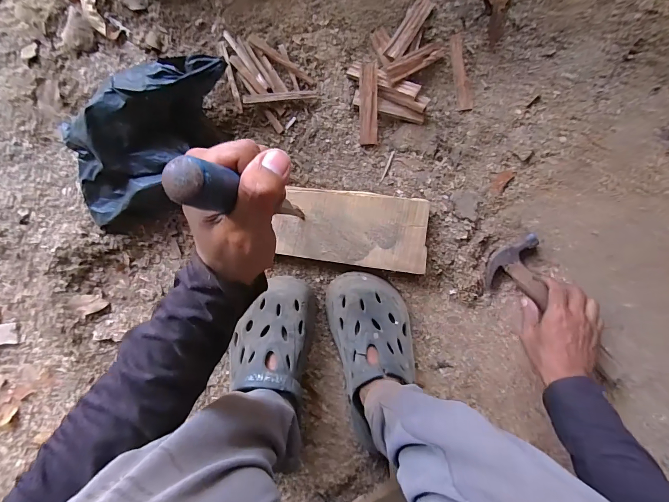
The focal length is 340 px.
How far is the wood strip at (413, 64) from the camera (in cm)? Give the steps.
Edges: (386, 78), (445, 47)
Physical span ≈ 10.0 cm
Span in pixels = √((445 - 386)² + (78 - 47)²) = 67 px
Depth = focal length × physical span / span in pixels = 340 × 10.0 / 67 = 50.7 cm
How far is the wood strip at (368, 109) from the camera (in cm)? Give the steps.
Edges: (368, 62), (368, 145)
Physical span ≈ 12.7 cm
Span in pixels = 145 - 62 = 83 px
Depth = focal length × physical span / span in pixels = 340 × 12.7 / 83 = 52.0 cm
